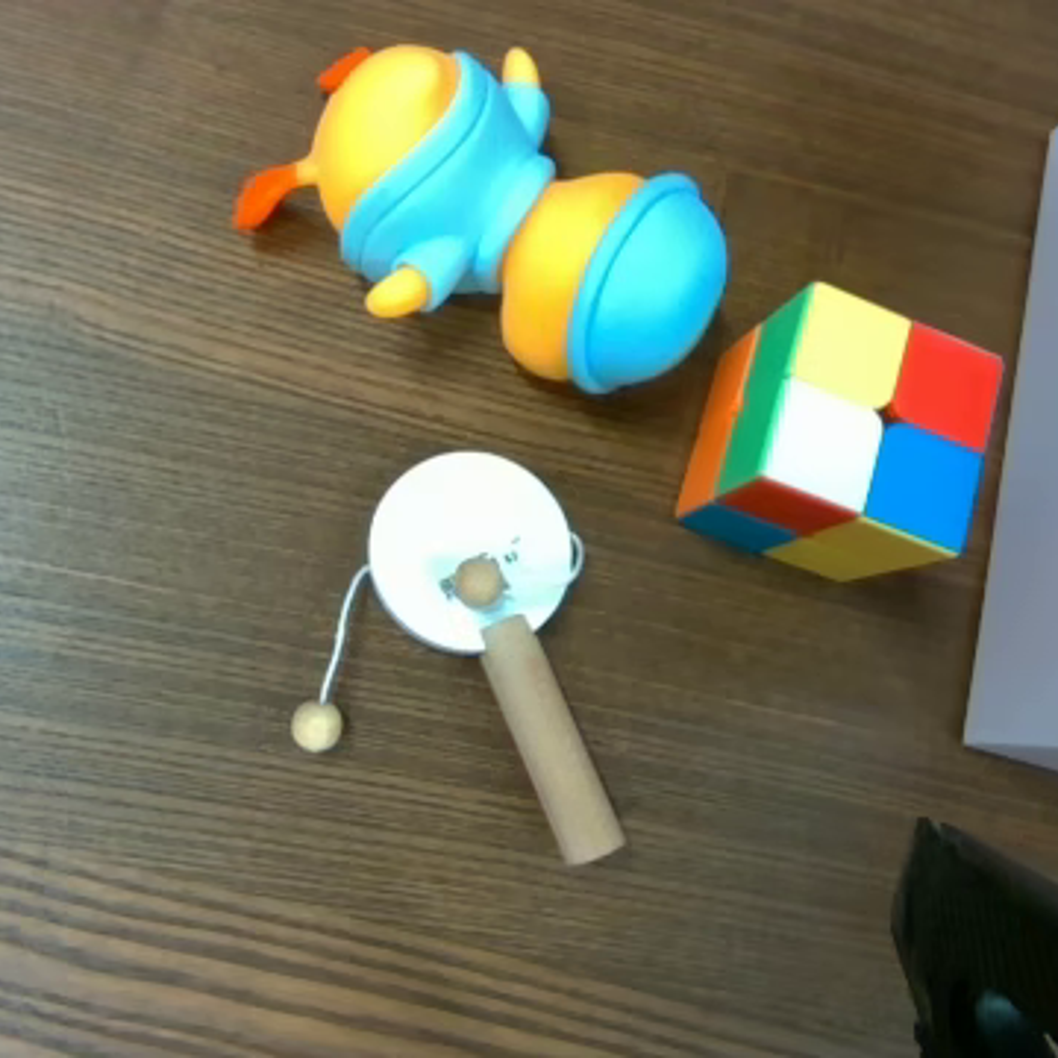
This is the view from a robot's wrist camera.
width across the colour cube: 6.5 cm
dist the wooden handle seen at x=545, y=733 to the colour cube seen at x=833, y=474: 8.7 cm
